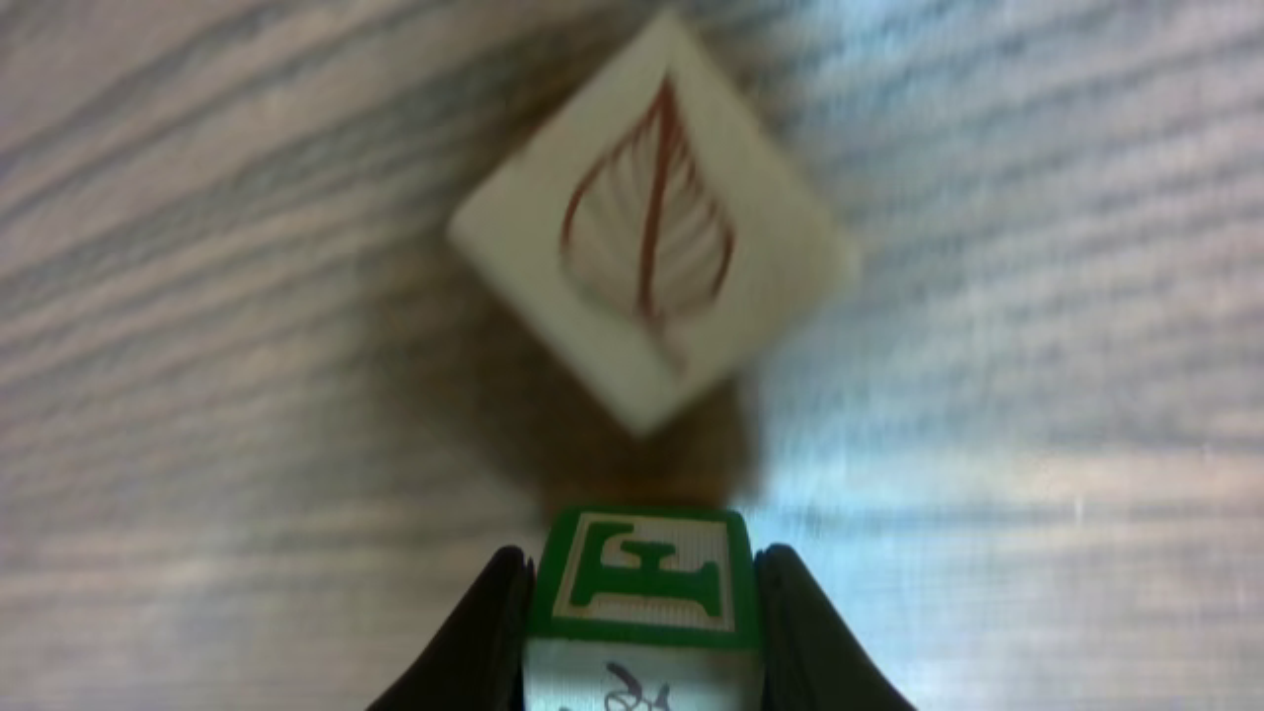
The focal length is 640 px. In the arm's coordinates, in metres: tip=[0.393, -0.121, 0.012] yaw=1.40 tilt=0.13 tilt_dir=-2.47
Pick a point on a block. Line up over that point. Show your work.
Block: pixel (642, 623)
Where the gripper would land: (628, 583)
Error right in the image ≈ 0.003 m
Error up in the image ≈ 0.009 m, ignoring height (the point only appears below the landing spot because of the viewpoint)
Image right, in the arm's axes = (cos(yaw), sin(yaw)) = (cos(1.40), sin(1.40)) = (0.170, 0.985)
Image up, in the arm's axes = (-sin(yaw), cos(yaw)) = (-0.985, 0.170)
Move = error right × image right + error up × image up = 0.003 × (0.170, 0.985) + 0.009 × (-0.985, 0.170) = (-0.008, 0.004) m
Target = tip + move = (0.393, -0.121) + (-0.008, 0.004) = (0.385, -0.117) m
Distance to move = √((-0.008)² + 0.004²) = 0.009 m
Already lined up (within 0.02 m)? 0.009 < 0.02, so yes
